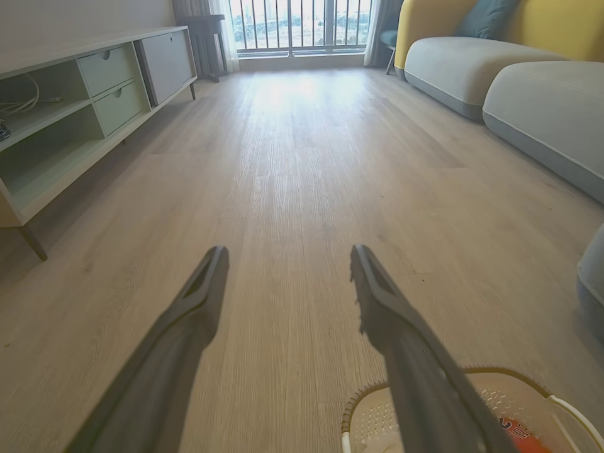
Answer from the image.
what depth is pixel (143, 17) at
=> 2.142 meters
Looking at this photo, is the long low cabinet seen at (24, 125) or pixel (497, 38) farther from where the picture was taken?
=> pixel (497, 38)
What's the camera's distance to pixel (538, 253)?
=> 0.853 meters
